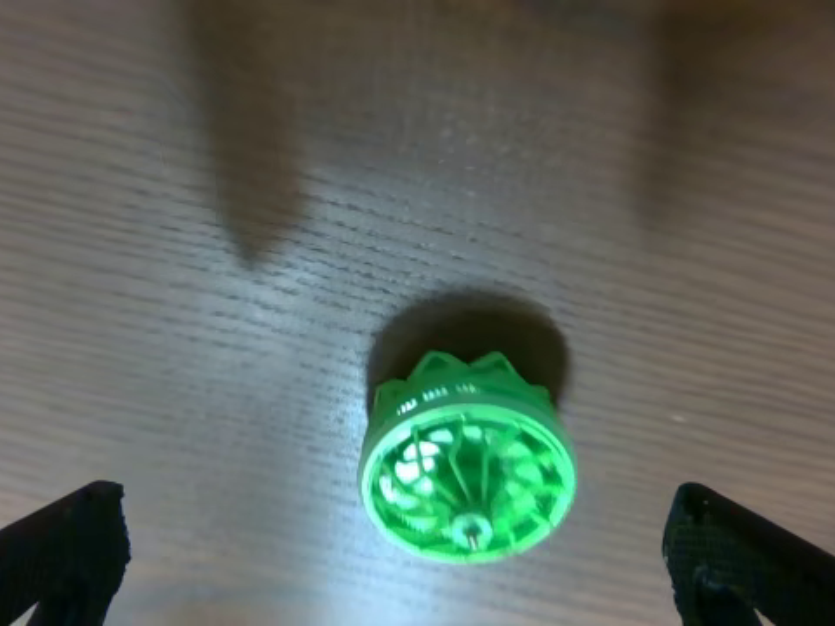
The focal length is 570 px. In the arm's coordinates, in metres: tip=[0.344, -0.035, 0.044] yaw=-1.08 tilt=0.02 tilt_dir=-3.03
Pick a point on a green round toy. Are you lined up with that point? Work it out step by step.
Green round toy: pixel (465, 459)
Going straight down, the gripper lands at: (384, 347)
Gap right in the picture ~ 0.018 m
Gap up in the picture ~ -0.013 m
Picture right, in the arm's axes = (cos(yaw), sin(yaw)) = (cos(-1.08), sin(-1.08)) = (0.471, -0.882)
Picture up, in the arm's axes = (-sin(yaw), cos(yaw)) = (0.882, 0.471)
Move = gap right * picture right + gap up * picture up = 0.018 * (0.471, -0.882) + (-0.013) * (0.882, 0.471) = (-0.003, -0.022) m
New position = tip + move = (0.344, -0.035) + (-0.003, -0.022) = (0.341, -0.057) m
Length of the move = sqrt((-0.003)**2 + (-0.022)**2) = 0.022 m
Lined up (within 0.02 m)? 0.022 >= 0.02, so no
